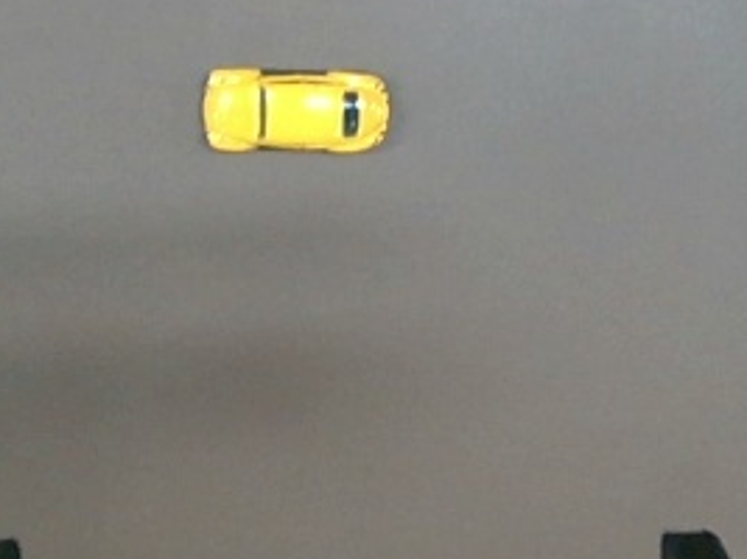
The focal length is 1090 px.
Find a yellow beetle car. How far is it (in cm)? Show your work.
Position in the image: (258, 110)
Edge pixels: (202, 111), (387, 111)
Apparent span = 387 - 202 = 185 px
True span: about 10.4 cm
Distance from the camera = focal length * true span / apparent span = 1090 * 10.4 / 185 = 61.3 cm
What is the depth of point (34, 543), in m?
0.671
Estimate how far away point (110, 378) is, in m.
0.660
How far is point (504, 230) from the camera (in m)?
0.647
